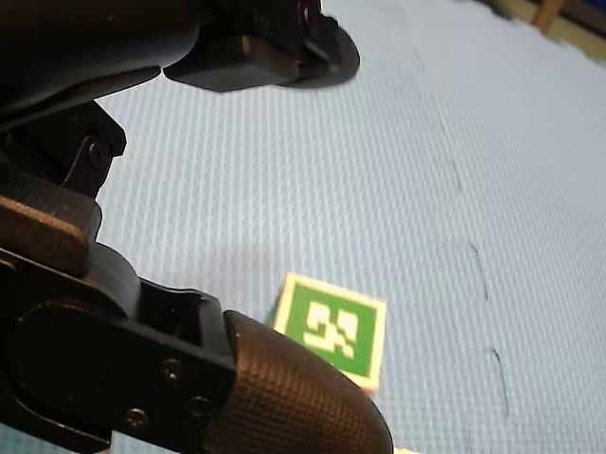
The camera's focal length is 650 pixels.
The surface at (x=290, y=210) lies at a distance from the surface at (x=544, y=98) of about 25.1 centimetres.
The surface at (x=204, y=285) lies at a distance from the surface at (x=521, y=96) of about 27.7 centimetres.
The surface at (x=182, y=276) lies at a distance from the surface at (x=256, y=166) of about 6.8 centimetres.
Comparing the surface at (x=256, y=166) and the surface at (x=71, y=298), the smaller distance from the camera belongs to the surface at (x=71, y=298).
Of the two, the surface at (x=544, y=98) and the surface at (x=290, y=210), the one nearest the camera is the surface at (x=290, y=210).
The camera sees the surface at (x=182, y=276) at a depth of 22.9 centimetres.
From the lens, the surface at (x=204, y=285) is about 22.9 centimetres away.
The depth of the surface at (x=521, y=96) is 39.0 centimetres.
